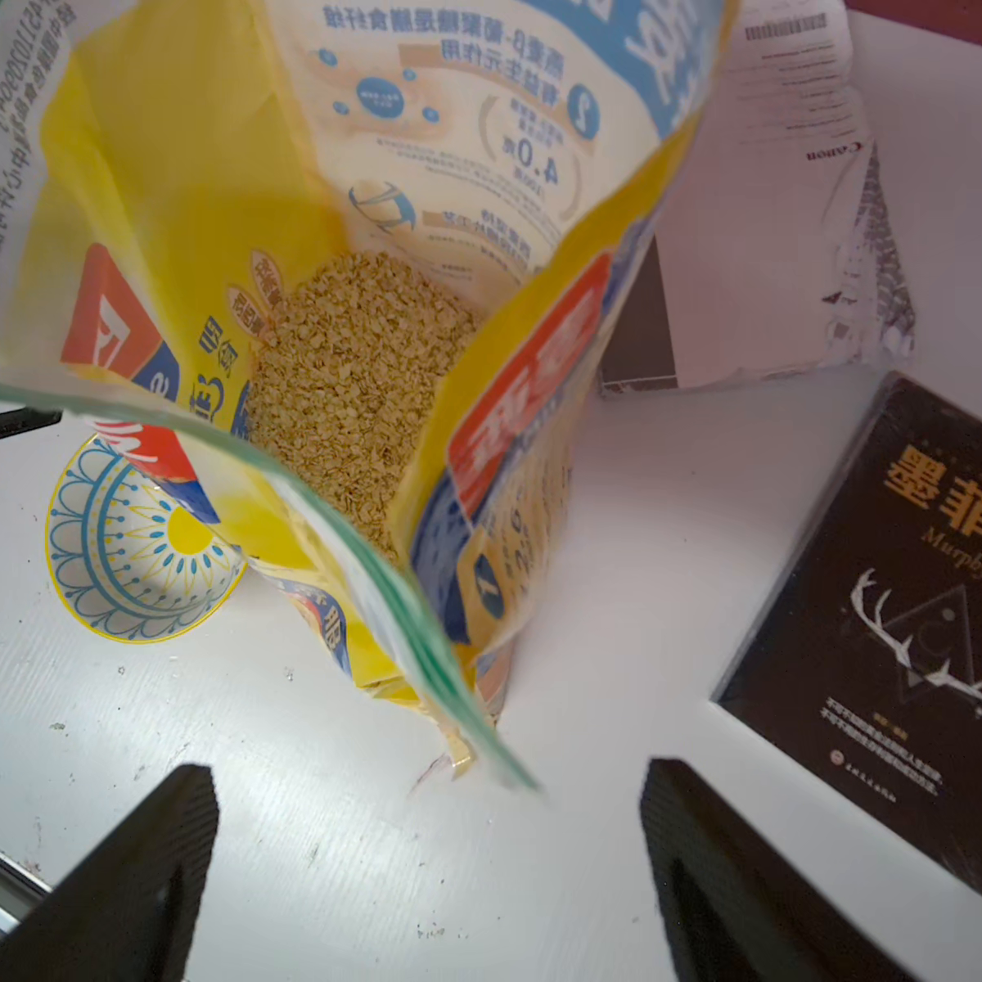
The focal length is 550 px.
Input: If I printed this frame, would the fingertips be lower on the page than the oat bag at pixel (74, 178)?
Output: Yes.
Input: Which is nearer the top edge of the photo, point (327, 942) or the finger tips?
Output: The finger tips.
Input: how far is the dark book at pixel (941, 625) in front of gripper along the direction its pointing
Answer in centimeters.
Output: ~17.1 centimeters.
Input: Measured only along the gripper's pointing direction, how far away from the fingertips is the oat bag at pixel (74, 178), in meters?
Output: ~0.093 meters.
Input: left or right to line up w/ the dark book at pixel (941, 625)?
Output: Right.
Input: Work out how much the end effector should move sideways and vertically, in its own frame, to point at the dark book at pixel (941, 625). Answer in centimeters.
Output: Right by 27.6 centimeters; down by 10.9 centimeters.
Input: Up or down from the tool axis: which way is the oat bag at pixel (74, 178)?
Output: Up.
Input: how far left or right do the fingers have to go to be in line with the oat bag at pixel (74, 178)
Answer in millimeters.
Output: Left by 89 millimeters.
